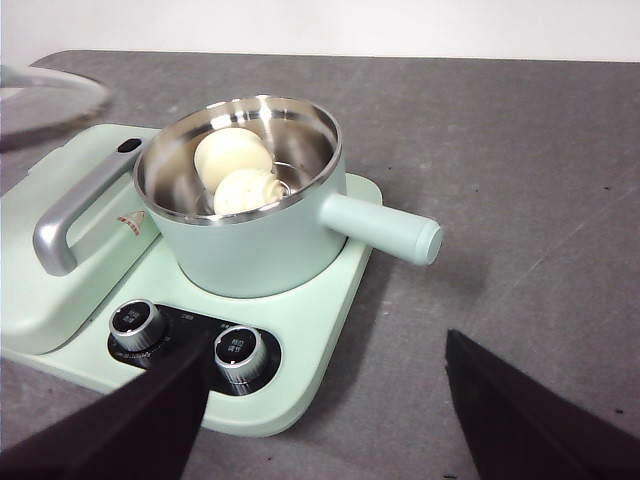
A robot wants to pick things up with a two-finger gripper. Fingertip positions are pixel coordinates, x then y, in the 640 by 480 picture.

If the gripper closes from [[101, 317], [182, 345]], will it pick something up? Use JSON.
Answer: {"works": true}

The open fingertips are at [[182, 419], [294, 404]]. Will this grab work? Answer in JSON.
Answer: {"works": false, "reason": "misses"}

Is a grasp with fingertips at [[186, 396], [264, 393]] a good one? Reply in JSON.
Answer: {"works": false, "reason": "slips"}

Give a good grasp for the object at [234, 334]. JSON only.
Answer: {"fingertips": [[209, 361], [283, 354]]}

